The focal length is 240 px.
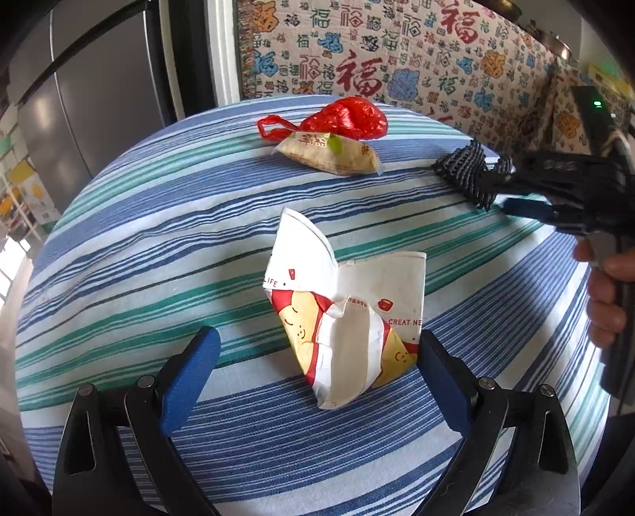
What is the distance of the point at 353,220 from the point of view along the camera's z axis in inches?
6.69

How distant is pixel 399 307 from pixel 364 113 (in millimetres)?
185

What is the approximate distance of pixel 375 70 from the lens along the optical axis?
17.91 inches

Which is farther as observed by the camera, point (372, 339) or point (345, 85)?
point (345, 85)

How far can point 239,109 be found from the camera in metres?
0.319

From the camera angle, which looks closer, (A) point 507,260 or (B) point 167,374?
(B) point 167,374

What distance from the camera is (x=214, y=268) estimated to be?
0.140m

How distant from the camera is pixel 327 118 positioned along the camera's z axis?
191 millimetres

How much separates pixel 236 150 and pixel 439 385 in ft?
0.848

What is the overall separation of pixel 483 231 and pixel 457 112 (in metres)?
0.601

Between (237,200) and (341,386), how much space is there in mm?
148

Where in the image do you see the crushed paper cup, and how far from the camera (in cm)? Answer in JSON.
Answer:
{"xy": [345, 313], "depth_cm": 10.7}

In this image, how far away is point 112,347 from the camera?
10.2 centimetres

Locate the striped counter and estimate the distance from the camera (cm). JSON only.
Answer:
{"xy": [118, 253], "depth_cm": 14.2}

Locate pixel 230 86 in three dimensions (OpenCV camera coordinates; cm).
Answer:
(-20.2, -42.0, 44.7)

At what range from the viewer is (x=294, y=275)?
0.325 ft

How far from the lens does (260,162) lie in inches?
8.40

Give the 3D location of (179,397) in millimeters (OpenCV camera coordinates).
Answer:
(-47, 47, 66)

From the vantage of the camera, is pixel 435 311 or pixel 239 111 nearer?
pixel 435 311
